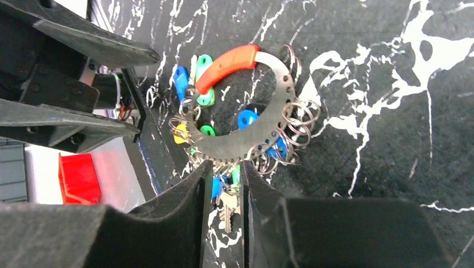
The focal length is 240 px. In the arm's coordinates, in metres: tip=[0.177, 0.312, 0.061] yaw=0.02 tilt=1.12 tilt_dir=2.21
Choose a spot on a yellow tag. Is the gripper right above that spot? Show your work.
Yellow tag: at (181, 128)
Where the gripper would land: (272, 158)
Error right in the image ≈ -0.124 m
Error up in the image ≈ 0.021 m
Image right, in the arm's axes = (cos(yaw), sin(yaw)) = (cos(0.02), sin(0.02)) = (1.000, 0.020)
Image up, in the arm's axes = (-sin(yaw), cos(yaw)) = (-0.020, 1.000)
Move = error right * image right + error up * image up = -0.124 * (1.000, 0.020) + 0.021 * (-0.020, 1.000) = (-0.124, 0.019) m
Target = tip + move = (0.177, 0.312) + (-0.124, 0.019) = (0.053, 0.331) m
Distance to move = sqrt((-0.124)^2 + 0.019^2) = 0.125 m
Lined up (within 0.02 m)? 0.125 >= 0.02, so no
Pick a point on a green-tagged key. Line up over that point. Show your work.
Green-tagged key: at (204, 61)
Where the gripper would land: (272, 158)
Error right in the image ≈ -0.087 m
Error up in the image ≈ 0.088 m
Image right, in the arm's axes = (cos(yaw), sin(yaw)) = (cos(0.02), sin(0.02)) = (1.000, 0.020)
Image up, in the arm's axes = (-sin(yaw), cos(yaw)) = (-0.020, 1.000)
Move = error right * image right + error up * image up = -0.087 * (1.000, 0.020) + 0.088 * (-0.020, 1.000) = (-0.089, 0.086) m
Target = tip + move = (0.177, 0.312) + (-0.089, 0.086) = (0.088, 0.398) m
Distance to move = sqrt((-0.089)^2 + 0.086^2) = 0.124 m
Lined up before moving (within 0.02 m)? 0.124 >= 0.02, so no
